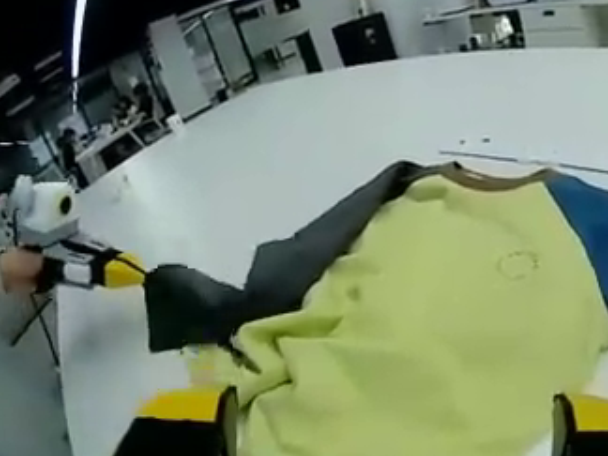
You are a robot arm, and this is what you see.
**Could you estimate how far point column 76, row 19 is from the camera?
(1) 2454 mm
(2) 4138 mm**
2

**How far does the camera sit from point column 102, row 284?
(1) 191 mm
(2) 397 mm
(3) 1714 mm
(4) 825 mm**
2

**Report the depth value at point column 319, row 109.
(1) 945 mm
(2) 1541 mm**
1

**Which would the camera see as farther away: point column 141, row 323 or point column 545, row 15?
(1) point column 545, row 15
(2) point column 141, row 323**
1

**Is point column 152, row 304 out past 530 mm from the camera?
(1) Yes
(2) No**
2

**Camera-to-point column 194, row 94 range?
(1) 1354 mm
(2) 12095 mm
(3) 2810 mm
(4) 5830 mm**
4

